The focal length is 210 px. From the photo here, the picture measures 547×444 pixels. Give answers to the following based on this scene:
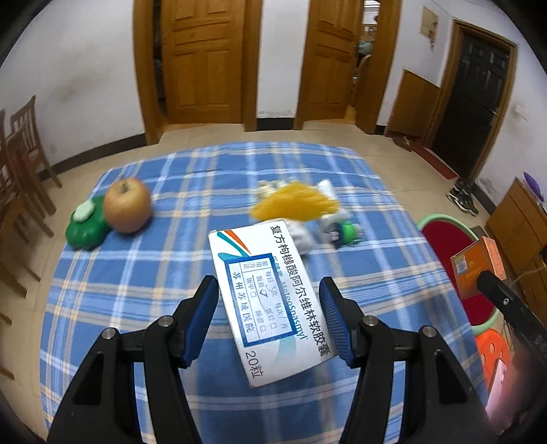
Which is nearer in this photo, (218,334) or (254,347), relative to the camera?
(254,347)

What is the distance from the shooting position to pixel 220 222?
0.255 metres

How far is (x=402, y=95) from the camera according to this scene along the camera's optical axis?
1.653m

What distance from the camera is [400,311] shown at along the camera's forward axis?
0.608 ft

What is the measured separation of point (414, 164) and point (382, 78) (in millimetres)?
954

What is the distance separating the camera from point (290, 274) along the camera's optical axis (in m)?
0.112

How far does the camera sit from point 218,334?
0.165m

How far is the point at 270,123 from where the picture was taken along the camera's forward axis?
1.730m

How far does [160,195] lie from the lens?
0.282 m

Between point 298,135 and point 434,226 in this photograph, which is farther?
point 298,135

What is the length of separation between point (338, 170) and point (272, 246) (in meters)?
0.288

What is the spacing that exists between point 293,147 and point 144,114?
5.402 ft

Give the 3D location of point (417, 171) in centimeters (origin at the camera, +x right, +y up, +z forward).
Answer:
(137.8, 51.5, 158.4)

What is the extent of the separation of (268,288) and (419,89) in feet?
9.044

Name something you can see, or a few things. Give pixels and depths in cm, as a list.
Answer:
- white medicine box [267,297]: 10.3 cm

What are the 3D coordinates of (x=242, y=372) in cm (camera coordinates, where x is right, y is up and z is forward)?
(-2.4, -12.3, 14.3)

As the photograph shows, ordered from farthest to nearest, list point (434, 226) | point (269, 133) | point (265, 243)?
point (269, 133), point (434, 226), point (265, 243)

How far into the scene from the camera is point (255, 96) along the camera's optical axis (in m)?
1.514
